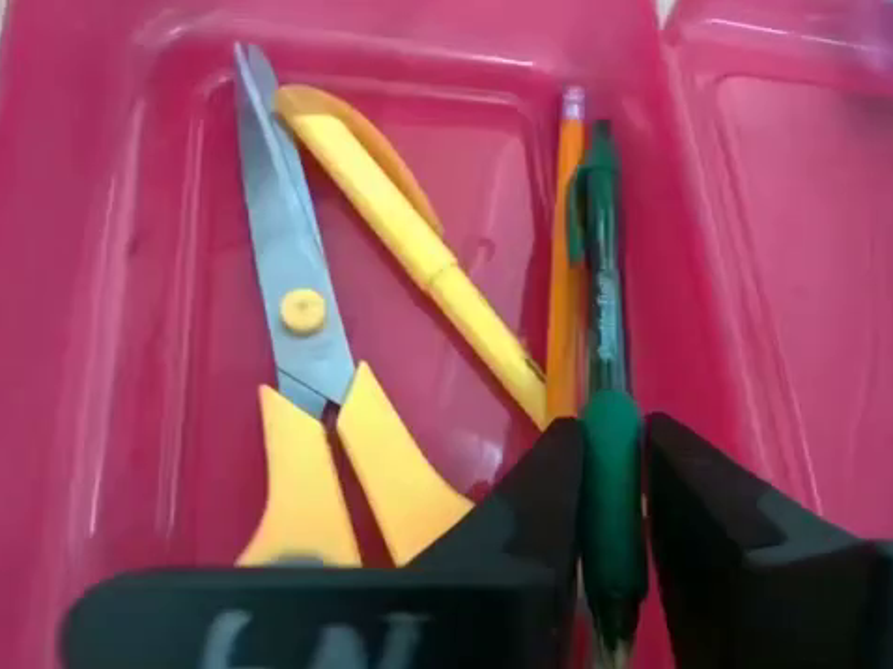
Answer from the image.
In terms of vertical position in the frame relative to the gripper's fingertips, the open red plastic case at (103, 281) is further up.
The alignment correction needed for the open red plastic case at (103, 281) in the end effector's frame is 10.6 cm to the left and 2.1 cm up.
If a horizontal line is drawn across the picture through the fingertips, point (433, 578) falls below it.
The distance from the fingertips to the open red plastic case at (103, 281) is 11.3 cm.
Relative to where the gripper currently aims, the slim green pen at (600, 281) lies 0.3 cm to the right and 2.4 cm up.
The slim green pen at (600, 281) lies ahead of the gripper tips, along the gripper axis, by 2.2 cm.
